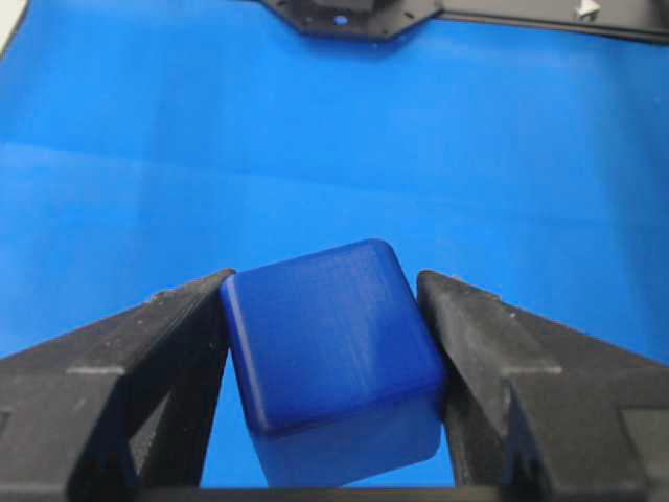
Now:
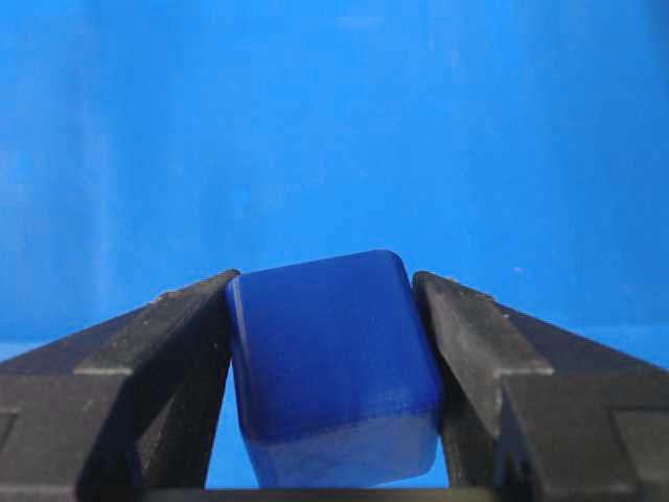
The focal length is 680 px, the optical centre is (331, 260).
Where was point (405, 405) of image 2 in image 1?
moved
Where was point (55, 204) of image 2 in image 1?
hidden
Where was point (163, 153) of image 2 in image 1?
hidden
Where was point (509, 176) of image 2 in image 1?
hidden
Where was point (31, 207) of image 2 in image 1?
hidden
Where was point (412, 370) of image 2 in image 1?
moved
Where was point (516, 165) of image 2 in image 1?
hidden
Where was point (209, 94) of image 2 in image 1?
hidden
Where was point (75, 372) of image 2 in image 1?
on the gripper
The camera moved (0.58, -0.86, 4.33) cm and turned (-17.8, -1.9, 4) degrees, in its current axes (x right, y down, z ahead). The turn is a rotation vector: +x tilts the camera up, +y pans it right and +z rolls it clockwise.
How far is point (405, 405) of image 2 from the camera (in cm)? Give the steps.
Match in image 1: it moved, so can't triangulate
Estimated depth ≈ 11.5 cm
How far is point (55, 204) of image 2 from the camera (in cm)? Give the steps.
Match in image 1: hidden, so can't triangulate
Estimated depth ≈ 40.4 cm
